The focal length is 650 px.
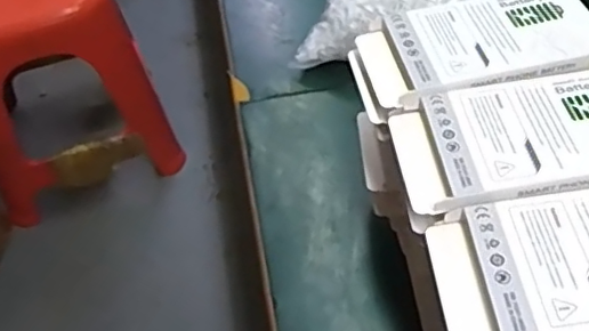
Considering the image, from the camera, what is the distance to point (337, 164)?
1.867ft

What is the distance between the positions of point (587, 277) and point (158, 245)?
3.986 ft

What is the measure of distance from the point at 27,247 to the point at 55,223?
0.210 feet

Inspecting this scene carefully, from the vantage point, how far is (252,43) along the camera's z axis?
2.196 feet

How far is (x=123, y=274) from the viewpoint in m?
1.42

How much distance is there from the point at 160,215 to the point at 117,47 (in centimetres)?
38.7

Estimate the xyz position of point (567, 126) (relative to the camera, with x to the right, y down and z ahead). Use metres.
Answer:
(0.154, -0.022, 0.352)

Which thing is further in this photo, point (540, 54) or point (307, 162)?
point (307, 162)

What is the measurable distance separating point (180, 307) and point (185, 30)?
77.7 centimetres

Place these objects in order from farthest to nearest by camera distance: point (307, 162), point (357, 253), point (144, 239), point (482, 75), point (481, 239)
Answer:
point (144, 239) → point (307, 162) → point (357, 253) → point (482, 75) → point (481, 239)

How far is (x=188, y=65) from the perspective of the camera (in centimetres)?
180.1

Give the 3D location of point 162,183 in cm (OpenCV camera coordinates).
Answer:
(-27.8, 3.4, 144.4)

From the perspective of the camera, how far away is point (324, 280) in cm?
50.5

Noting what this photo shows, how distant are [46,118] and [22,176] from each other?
35.9 centimetres

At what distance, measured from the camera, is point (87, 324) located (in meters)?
1.40

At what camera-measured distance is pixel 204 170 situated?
1.44 metres

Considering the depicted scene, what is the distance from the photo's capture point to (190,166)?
144.4 cm

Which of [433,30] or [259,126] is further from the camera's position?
[259,126]

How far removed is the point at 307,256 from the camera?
517 mm

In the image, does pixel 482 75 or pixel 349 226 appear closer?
pixel 482 75

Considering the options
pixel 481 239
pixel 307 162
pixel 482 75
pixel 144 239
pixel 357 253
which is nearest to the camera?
pixel 481 239

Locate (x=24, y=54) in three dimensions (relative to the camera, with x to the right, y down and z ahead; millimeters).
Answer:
(-450, -191, 1137)

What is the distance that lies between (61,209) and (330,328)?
3.288ft
